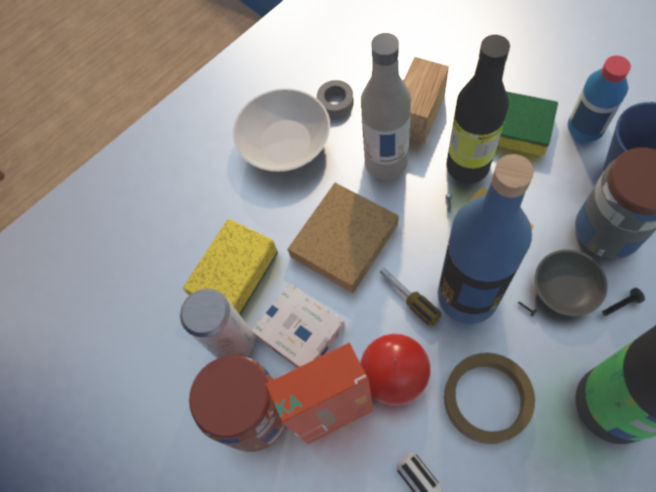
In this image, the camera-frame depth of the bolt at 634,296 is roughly 28.4 inches.
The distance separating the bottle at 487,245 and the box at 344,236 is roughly 9.9 inches.
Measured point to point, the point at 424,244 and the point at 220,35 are 59.4 inches apart.
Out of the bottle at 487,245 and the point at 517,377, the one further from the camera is the point at 517,377.
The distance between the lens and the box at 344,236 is 30.3 inches.
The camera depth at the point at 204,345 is 26.0 inches.
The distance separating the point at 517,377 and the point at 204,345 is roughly 13.8 inches.
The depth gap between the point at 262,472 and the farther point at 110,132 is 48.2 inches.
